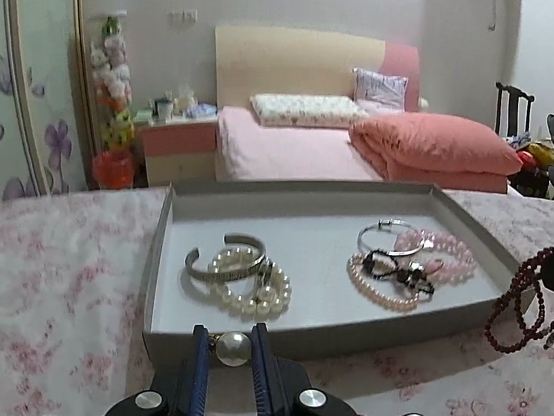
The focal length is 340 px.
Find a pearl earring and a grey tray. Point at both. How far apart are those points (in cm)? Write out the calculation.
Pearl earring: pixel (233, 348), depth ≈ 12.5 cm
Grey tray: pixel (340, 335), depth ≈ 19.2 cm
Gap across the image ≈ 6.7 cm
Depth gap = 19.2 − 12.5 = 6.7 cm
Straight-line distance = √(gap across the image² + depth gap²) = √(6.7² + 6.7²) = 9.5 cm
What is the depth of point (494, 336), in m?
0.206
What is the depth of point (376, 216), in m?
0.359
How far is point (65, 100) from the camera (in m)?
1.650
